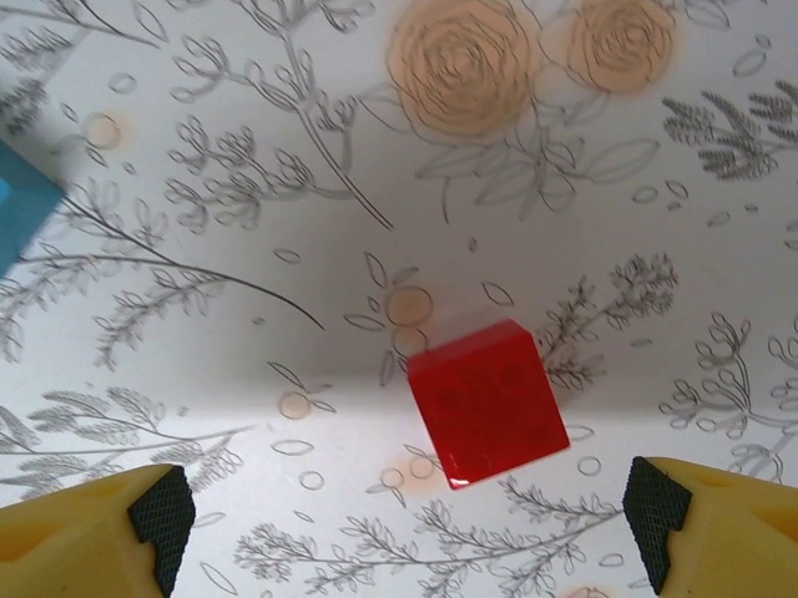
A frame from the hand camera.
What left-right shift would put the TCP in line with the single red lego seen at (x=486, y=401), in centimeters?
Right: 1.9 cm.
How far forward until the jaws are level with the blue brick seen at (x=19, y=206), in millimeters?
Approx. 48 mm.
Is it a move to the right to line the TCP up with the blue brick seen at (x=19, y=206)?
No.
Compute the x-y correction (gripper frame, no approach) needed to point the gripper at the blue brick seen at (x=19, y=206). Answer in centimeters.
Left: 9.5 cm, up: 4.2 cm.
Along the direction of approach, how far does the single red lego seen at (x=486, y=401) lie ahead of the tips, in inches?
Approx. 1.0 in.
